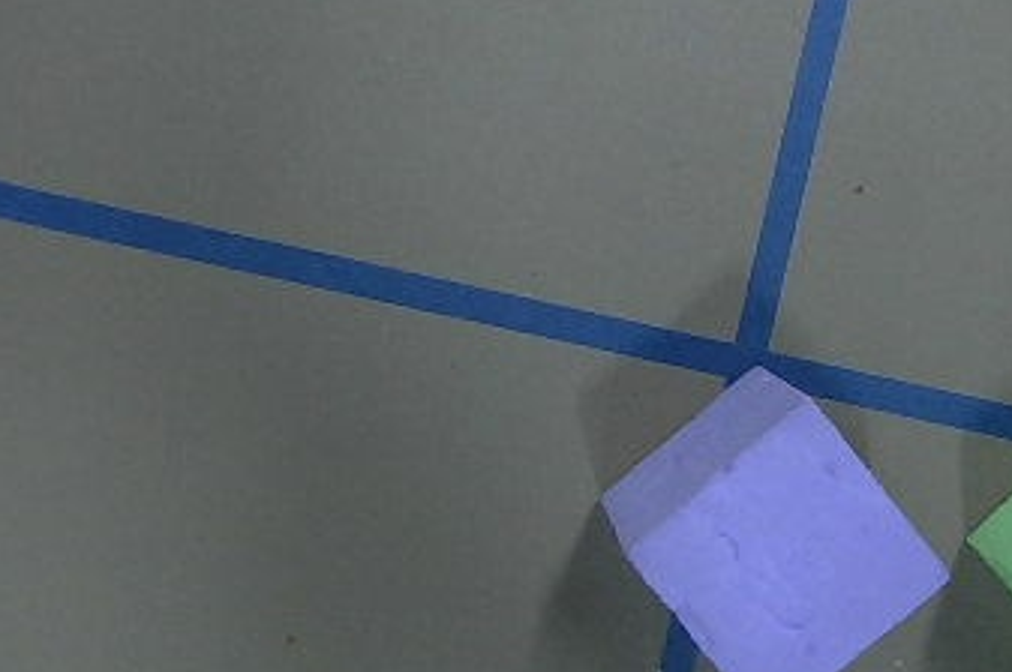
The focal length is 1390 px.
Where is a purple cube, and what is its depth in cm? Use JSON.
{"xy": [776, 535], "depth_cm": 34.3}
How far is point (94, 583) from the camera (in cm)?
38.5
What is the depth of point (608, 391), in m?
0.397
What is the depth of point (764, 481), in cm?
34.3
